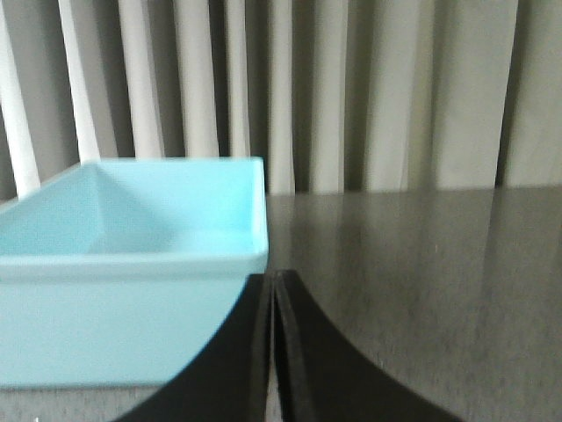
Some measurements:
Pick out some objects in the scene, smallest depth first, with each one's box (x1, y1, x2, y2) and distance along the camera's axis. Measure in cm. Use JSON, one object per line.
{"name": "light blue bin", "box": [0, 158, 268, 388], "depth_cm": 29.0}
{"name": "white curtain", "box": [0, 0, 562, 199], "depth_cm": 73.1}

